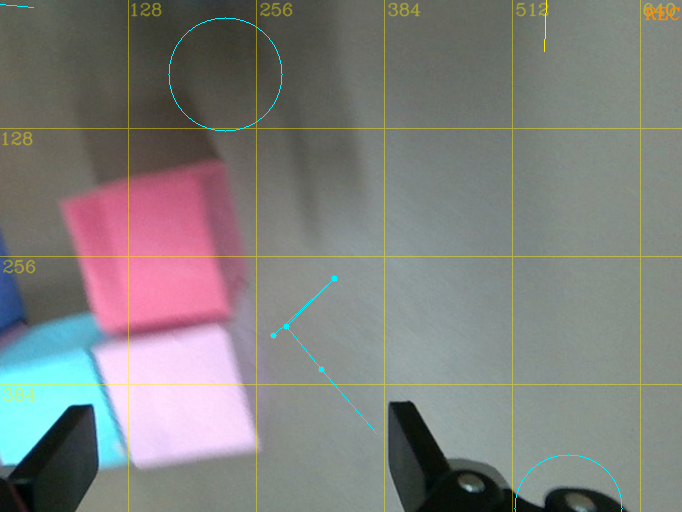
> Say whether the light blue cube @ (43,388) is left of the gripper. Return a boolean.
True
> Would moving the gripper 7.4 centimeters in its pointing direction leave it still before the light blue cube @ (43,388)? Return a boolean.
False
